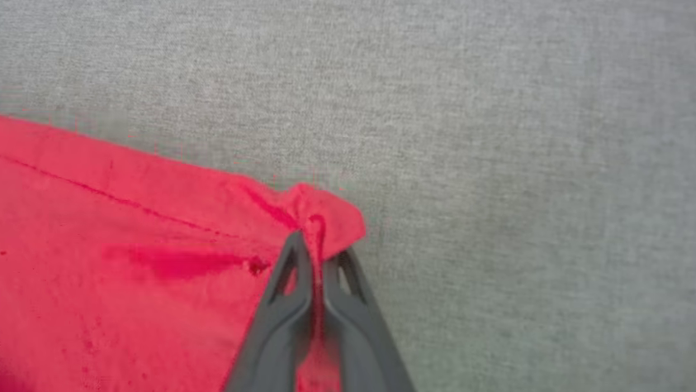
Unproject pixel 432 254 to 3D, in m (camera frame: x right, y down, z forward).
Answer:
(0.030, 0.021, 0.146)

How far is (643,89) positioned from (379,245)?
11.1 cm

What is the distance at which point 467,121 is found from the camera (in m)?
0.16

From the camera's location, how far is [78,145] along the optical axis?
0.16 metres

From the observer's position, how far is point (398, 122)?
0.523 feet

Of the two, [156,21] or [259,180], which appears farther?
[156,21]

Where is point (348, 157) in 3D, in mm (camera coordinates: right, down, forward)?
(0, -15, 158)

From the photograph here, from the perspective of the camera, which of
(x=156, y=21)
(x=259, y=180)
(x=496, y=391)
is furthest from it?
(x=156, y=21)

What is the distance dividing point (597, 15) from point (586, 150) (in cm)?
5.6

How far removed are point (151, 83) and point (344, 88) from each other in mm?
87

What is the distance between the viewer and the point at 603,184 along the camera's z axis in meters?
0.15

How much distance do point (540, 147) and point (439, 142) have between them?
3.5 cm

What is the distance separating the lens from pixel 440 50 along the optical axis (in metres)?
0.17

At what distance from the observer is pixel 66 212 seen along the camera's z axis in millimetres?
156

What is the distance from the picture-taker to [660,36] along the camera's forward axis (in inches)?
6.32

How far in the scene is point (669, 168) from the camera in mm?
147

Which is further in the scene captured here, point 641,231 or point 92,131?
point 92,131

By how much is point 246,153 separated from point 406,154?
0.06m

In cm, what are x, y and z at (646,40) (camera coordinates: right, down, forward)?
(11.1, -5.8, 16.1)

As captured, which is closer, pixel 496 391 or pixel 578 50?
pixel 496 391

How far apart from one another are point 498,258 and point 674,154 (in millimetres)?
71

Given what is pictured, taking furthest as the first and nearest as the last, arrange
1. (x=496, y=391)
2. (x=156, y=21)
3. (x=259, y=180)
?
(x=156, y=21) > (x=259, y=180) > (x=496, y=391)

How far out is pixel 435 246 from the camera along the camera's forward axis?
14.7 cm
